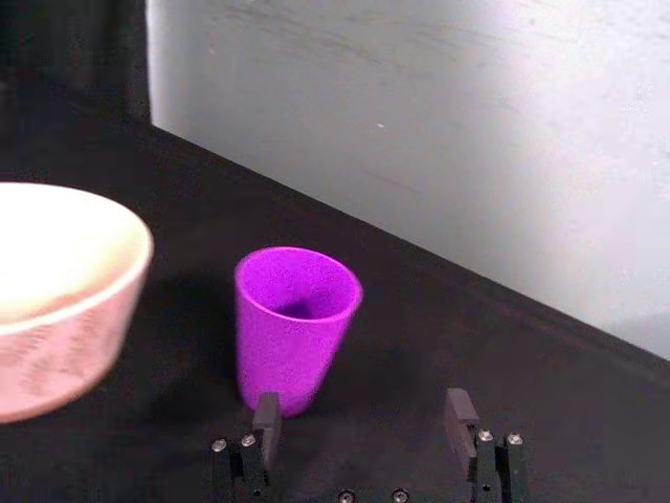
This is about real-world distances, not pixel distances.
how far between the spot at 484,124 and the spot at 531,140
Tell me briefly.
Roughly 76 mm.
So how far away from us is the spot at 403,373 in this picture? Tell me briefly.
Close to 296 mm.
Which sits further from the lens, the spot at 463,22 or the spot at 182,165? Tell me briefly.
the spot at 463,22
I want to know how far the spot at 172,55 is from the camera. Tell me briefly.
Somewhere near 908 mm.
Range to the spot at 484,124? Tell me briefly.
The spot at 484,124 sits about 656 mm away.
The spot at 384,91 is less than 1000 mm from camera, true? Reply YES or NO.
YES
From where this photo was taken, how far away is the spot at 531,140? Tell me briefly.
633 mm, roughly.
